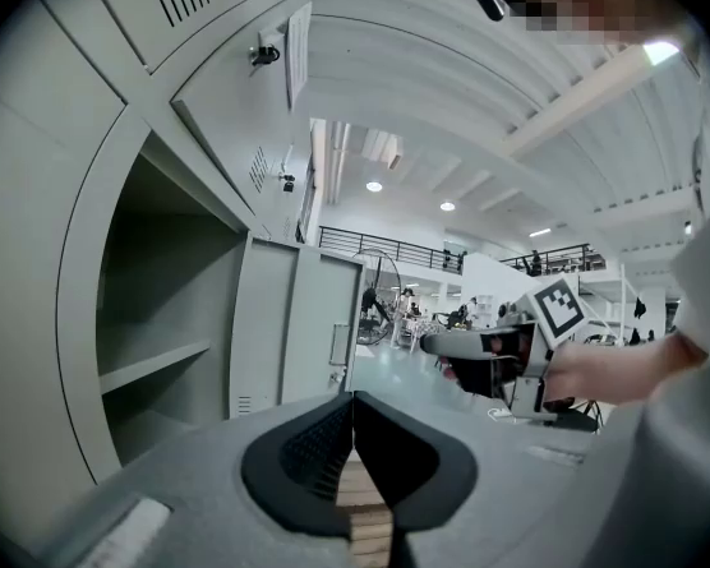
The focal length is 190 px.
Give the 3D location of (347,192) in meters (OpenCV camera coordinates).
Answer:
(-0.227, -2.969, 5.925)

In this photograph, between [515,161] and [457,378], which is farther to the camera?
[515,161]

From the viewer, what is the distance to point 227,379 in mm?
304

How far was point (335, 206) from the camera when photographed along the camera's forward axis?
5990 mm

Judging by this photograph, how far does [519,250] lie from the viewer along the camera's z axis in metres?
4.916

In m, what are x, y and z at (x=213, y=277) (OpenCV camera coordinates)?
(-0.264, -0.015, 0.315)

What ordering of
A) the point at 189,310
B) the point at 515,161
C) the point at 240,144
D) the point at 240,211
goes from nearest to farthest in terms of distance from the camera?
the point at 240,144
the point at 240,211
the point at 189,310
the point at 515,161

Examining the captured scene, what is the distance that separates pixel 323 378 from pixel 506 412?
2.323 metres

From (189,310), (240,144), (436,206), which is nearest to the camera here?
(240,144)

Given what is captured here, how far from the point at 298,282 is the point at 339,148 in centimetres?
514.8

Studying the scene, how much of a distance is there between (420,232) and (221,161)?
622.6 cm

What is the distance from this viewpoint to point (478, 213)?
5.097 meters

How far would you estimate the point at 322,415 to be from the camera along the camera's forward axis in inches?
2.95

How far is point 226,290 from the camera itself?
31.7 cm

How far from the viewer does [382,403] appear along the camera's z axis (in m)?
0.084

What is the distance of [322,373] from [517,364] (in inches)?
14.22

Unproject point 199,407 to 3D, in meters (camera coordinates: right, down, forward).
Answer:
(-0.322, 0.250, 0.287)

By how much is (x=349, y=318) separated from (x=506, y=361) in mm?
316

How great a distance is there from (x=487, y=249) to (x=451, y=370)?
6.657 meters

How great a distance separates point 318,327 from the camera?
394 mm

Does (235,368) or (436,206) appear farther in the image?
(436,206)

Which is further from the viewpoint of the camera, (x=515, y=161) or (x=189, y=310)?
(x=515, y=161)

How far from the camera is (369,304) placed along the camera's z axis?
1.548 m
